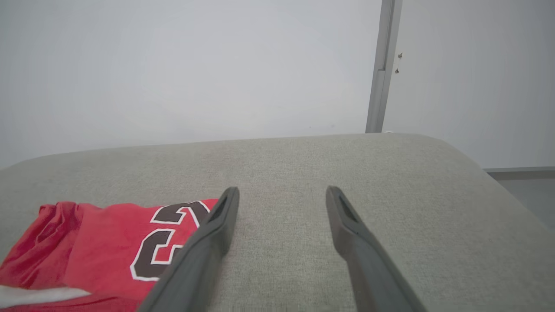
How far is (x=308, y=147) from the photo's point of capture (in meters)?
0.394

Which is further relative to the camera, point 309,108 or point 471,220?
point 309,108

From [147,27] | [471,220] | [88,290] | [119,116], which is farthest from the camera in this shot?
[119,116]

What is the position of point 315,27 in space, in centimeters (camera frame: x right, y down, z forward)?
(9.4, -30.6, 50.8)

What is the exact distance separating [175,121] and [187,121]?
0.037 meters

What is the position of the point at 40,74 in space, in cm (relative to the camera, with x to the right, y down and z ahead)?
(-66.7, -23.1, 56.8)

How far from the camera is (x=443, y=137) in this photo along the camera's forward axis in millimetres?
677

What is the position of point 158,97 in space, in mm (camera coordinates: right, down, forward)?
(-338, -167, 607)

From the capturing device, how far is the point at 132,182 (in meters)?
0.354

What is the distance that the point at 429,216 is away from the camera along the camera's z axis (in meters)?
0.241

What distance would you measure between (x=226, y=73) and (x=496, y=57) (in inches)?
29.06

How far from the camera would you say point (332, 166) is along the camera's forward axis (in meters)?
0.336

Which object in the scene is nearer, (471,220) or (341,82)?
(471,220)

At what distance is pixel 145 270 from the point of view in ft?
0.560

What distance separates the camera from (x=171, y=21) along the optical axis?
1.644 feet

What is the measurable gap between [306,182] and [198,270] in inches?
9.93

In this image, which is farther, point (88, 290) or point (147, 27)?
point (147, 27)

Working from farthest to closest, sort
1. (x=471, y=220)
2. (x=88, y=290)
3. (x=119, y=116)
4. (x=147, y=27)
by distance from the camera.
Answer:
1. (x=119, y=116)
2. (x=147, y=27)
3. (x=471, y=220)
4. (x=88, y=290)

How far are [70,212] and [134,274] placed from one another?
12.2 cm

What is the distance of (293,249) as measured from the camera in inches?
8.69

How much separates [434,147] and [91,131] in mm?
923

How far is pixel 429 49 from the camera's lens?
0.545 meters

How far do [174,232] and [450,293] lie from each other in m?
0.247
